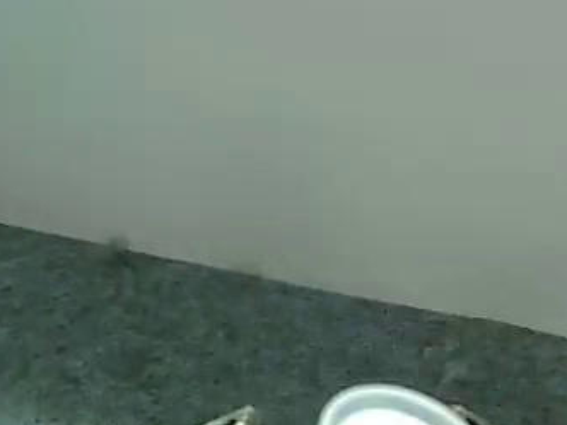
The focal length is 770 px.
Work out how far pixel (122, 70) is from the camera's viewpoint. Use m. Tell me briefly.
The range from the camera to pixel (122, 70) is 0.298 metres.
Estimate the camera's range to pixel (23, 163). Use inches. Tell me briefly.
In this image, the depth of pixel (23, 163) is roughly 13.5 inches.
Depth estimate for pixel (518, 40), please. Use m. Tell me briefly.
From where the picture was taken, pixel (518, 40) is about 0.237 metres away.
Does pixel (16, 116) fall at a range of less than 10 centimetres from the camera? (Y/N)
N
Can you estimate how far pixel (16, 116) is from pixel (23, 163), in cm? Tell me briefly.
Between pixel (23, 163) and pixel (16, 116), the distance is 2.2 centimetres.
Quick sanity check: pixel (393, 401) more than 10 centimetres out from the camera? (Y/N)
N
